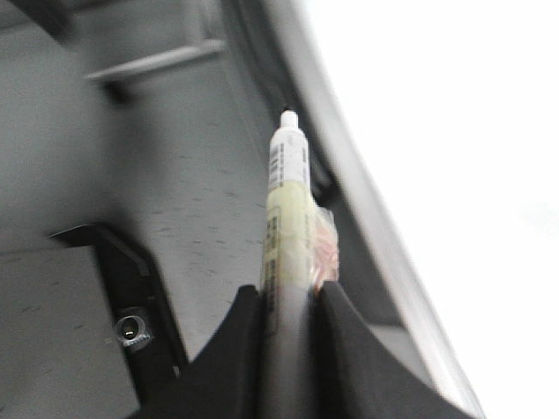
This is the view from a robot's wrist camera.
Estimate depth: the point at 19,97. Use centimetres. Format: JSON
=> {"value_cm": 113.5}
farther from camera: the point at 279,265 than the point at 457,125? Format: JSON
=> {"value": false}
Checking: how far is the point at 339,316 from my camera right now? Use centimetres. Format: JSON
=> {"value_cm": 9.3}
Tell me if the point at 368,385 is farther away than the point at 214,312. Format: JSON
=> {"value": false}
